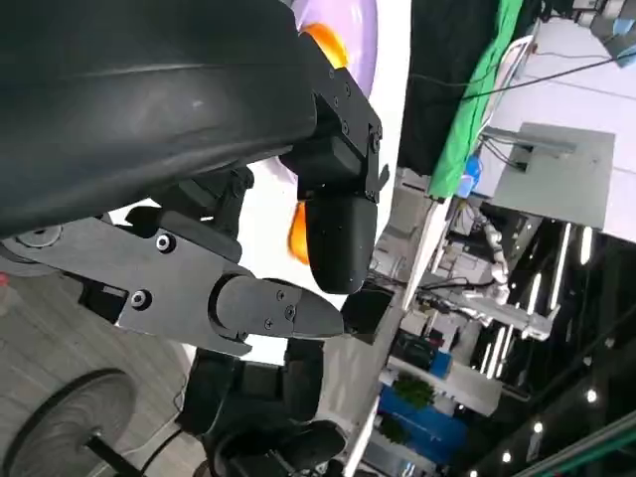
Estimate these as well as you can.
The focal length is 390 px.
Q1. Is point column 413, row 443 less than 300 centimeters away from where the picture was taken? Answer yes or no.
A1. No

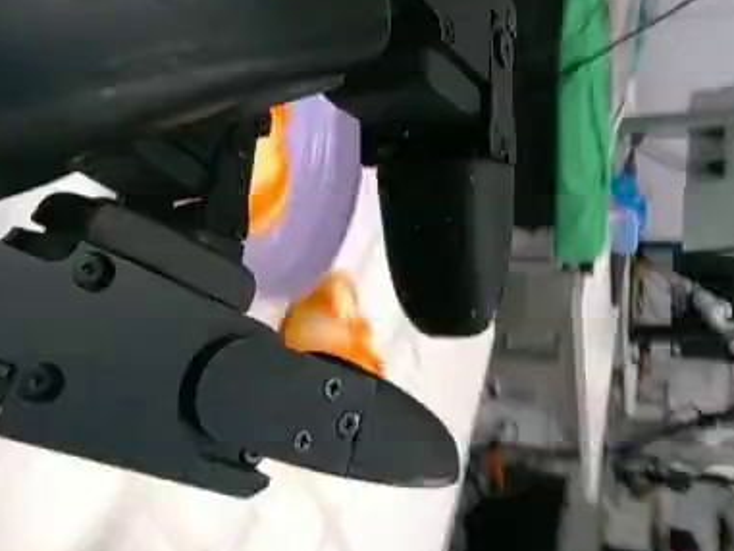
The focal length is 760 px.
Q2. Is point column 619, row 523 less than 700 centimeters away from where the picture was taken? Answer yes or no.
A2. Yes

